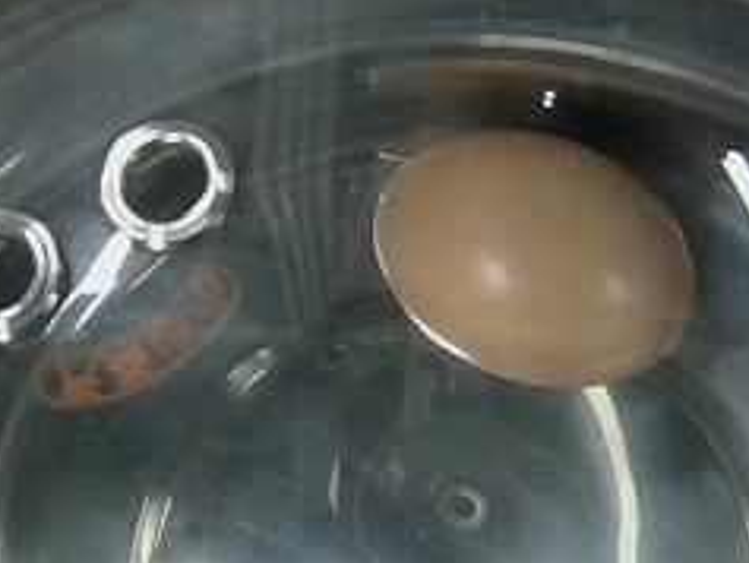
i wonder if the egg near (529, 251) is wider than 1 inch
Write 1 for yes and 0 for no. 1
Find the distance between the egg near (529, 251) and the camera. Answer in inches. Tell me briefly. Along the camera's viewing axis, the egg near (529, 251) is 9.7 inches out.
